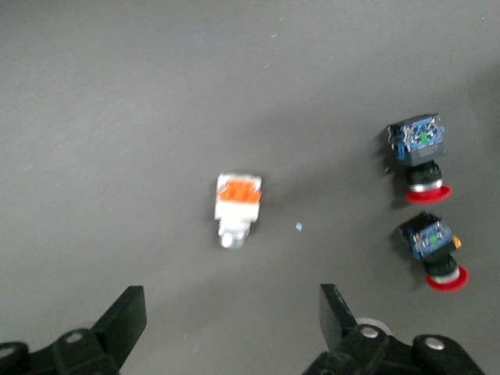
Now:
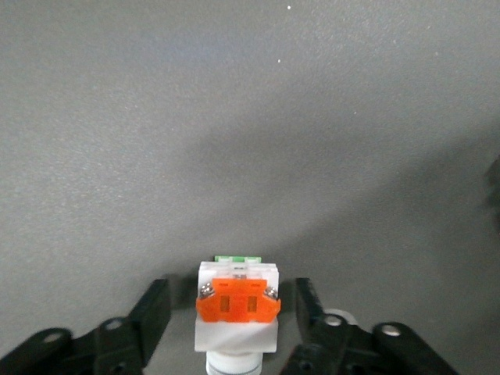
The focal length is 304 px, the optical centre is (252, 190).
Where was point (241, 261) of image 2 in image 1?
[242, 175]
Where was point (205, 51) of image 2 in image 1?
[226, 56]
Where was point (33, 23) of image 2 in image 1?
[131, 35]
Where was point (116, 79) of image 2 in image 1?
[175, 69]
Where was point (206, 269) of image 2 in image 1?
[223, 176]
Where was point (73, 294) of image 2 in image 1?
[145, 191]
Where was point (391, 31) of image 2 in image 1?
[331, 50]
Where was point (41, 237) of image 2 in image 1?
[129, 157]
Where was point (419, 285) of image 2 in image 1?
[339, 197]
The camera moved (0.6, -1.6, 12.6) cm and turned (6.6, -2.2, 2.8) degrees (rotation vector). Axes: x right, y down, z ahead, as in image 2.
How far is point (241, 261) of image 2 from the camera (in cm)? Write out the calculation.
Same point in image 1: (242, 175)
Lens distortion: small
With the camera's turn undone = (242, 175) rotated by (-6.6, 2.2, -2.8) degrees = (254, 210)
Disparity in y = 210 - 261 = -51 px
Pixels from centre = 210 - 190 = 20 px
Depth = (focal length * move down - pixels from centre * move ahead) / disparity = (304 * (-1.6) - 20 * 12.6) / (-51) = (-486.4 - 252) / (-51) = -738.4 / (-51) = 14.5 cm
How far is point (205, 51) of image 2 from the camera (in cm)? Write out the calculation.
Same point in image 1: (226, 56)
Lens distortion: small
With the camera's turn undone = (226, 56) rotated by (-6.6, 2.2, -2.8) degrees = (233, 97)
Disparity in y = 97 - 51 = 46 px
Pixels from centre = 97 - 190 = -93 px
Depth = (focal length * move down - pixels from centre * move ahead) / disparity = (304 * (-1.6) - (-93) * 12.6) / 46 = (-486.4 - (-1171.8)) / 46 = 685.4 / 46 = 14.9 cm
